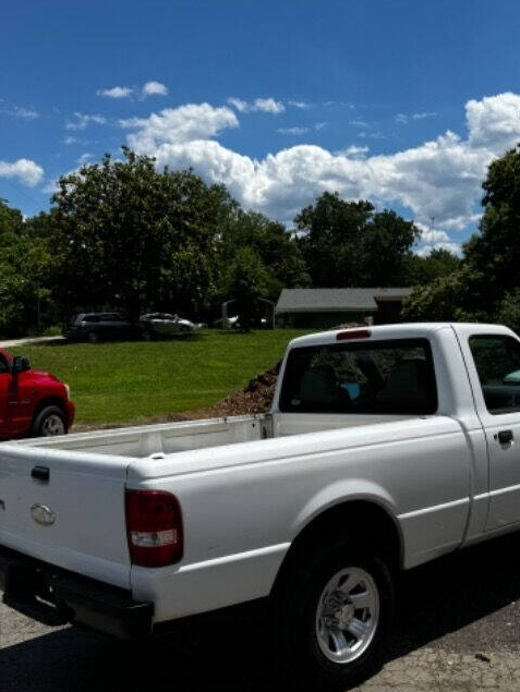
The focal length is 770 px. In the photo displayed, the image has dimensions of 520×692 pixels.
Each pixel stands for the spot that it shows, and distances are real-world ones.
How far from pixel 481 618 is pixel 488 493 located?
85 cm

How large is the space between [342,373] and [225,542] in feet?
7.38

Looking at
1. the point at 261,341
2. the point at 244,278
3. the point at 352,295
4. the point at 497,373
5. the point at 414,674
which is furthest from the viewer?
the point at 352,295

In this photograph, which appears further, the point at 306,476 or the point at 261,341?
the point at 261,341

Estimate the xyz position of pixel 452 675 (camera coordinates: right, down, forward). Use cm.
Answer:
(102, 175, 391)

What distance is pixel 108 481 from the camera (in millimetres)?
3300

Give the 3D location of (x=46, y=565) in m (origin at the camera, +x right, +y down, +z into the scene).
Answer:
(-1.06, 1.09, 3.79)

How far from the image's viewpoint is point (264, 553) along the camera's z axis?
3.39m

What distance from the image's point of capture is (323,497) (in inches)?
142

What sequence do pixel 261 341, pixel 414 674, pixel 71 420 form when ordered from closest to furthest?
pixel 414 674 < pixel 71 420 < pixel 261 341

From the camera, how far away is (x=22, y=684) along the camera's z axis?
4.06 metres

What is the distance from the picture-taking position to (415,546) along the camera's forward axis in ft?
13.4

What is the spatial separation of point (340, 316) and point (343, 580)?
70.6 metres

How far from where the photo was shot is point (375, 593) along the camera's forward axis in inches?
153

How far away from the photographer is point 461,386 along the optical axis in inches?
179

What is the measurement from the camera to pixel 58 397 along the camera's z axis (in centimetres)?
1112

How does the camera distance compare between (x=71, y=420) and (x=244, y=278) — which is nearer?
(x=71, y=420)

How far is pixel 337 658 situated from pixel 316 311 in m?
69.2

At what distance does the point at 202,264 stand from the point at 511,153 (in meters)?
18.3

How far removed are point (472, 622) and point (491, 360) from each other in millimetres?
1672

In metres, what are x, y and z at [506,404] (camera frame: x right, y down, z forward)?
(1.61, 0.38, 4.89)

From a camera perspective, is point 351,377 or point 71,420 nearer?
point 351,377

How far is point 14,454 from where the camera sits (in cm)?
399
